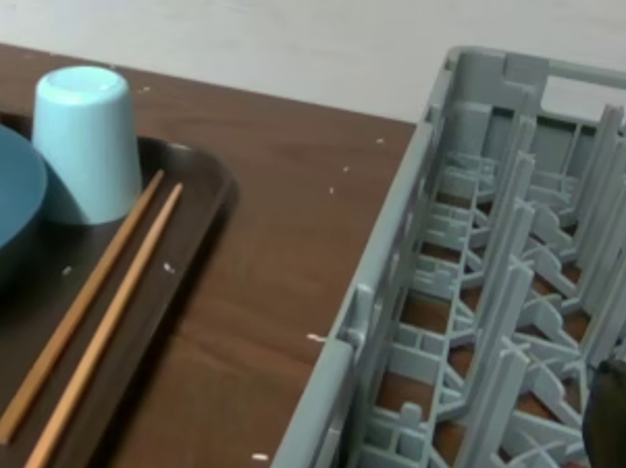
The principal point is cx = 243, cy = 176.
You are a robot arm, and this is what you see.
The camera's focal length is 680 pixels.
[request] What translation vector, in centimetres, points from the camera to the light blue cup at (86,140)? Axes: x right, y down, z forward.
[reply] (-9.5, -2.1, 40.8)
